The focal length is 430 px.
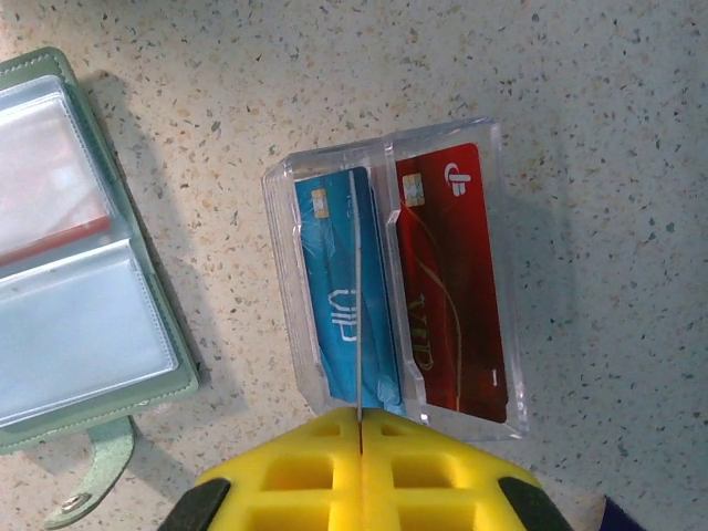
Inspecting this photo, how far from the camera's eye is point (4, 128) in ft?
0.582

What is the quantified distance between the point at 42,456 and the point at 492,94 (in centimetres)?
27.1

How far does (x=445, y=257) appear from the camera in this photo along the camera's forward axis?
14.0cm

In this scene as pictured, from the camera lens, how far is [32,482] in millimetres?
212

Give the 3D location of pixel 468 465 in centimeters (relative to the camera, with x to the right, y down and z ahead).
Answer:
(1.7, 3.0, 6.6)

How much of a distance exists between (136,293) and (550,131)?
19.4cm

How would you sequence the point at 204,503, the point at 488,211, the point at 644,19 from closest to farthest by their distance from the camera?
the point at 204,503
the point at 488,211
the point at 644,19

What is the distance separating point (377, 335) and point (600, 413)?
129mm

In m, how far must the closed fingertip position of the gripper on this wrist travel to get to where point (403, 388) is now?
0.063

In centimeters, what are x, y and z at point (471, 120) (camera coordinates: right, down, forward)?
(4.8, -6.3, 18.0)

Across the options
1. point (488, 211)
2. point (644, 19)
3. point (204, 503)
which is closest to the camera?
point (204, 503)

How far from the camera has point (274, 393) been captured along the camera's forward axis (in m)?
0.204

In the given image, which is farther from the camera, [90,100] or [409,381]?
[90,100]

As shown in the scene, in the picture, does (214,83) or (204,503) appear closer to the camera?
(204,503)

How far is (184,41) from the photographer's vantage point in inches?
7.17

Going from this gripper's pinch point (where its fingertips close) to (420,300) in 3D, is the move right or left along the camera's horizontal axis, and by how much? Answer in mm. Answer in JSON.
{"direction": "right", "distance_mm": 21}

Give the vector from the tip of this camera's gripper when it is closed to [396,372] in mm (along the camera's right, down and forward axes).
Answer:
(13, 2, 60)

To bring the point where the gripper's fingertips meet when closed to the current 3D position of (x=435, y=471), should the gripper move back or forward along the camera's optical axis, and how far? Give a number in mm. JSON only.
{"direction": "back", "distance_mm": 22}

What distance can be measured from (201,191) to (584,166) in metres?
0.169

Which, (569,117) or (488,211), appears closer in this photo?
(488,211)

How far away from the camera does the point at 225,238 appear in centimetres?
19.4

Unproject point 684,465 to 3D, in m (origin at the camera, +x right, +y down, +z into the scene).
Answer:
(0.160, 0.095, 0.209)

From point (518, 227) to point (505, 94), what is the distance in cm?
5.7

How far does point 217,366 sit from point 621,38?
22.9cm

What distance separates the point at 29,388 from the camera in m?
0.197

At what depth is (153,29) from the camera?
18.1 centimetres

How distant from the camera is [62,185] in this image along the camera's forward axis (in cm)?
18.1
